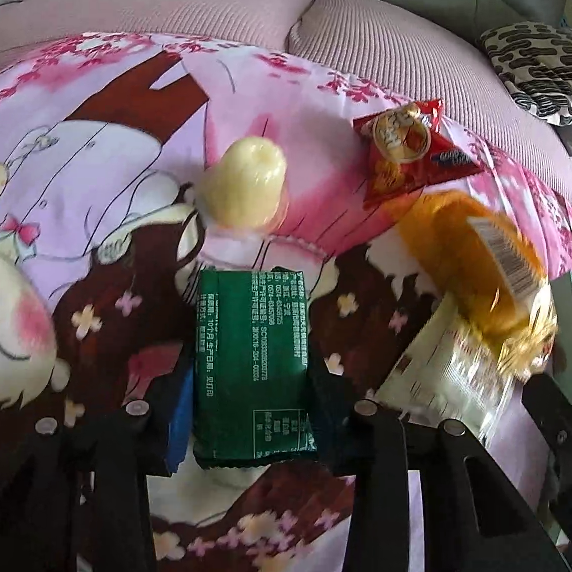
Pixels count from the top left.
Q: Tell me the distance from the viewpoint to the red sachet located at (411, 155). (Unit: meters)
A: 0.143 m.
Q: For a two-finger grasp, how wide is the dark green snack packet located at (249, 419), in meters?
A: 0.038 m.
